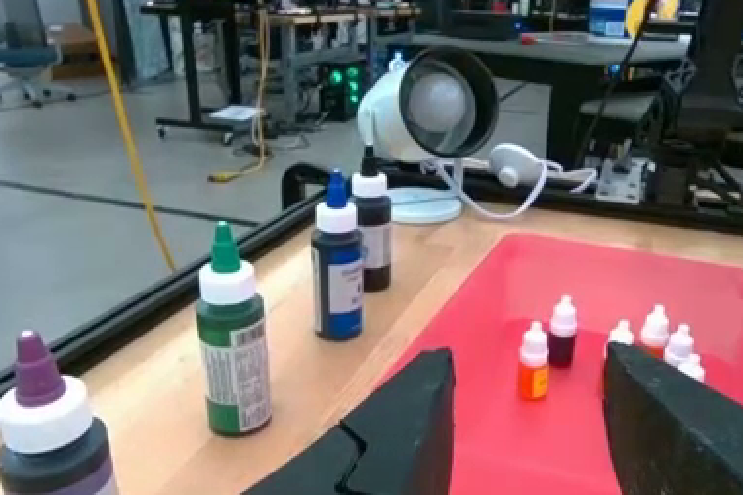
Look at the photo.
Prompt: Is the measured width of the green-capped bottle located at <231, 304> above 1 cm?
A. Yes B. No
Response: A.

Prompt: In this wrist photo, which way must the green-capped bottle located at <231, 304> be shifted sideways to sit at the horizontal centre?
A. left B. right
Response: B.

